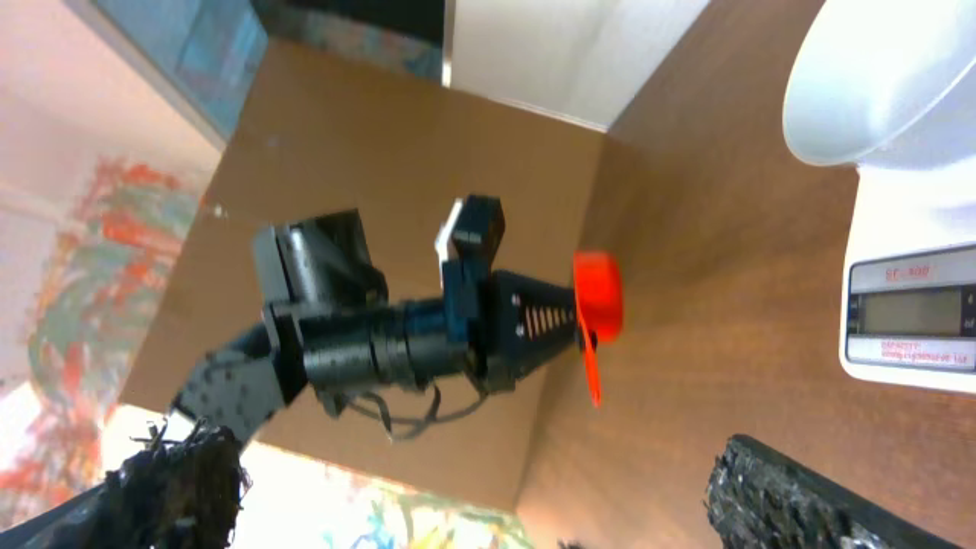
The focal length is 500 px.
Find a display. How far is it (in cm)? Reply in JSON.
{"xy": [900, 313], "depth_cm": 24.2}
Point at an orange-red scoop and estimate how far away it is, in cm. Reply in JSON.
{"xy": [598, 282], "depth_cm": 29.1}
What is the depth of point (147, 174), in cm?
228.1
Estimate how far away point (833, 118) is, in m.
0.261
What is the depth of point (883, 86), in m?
0.258
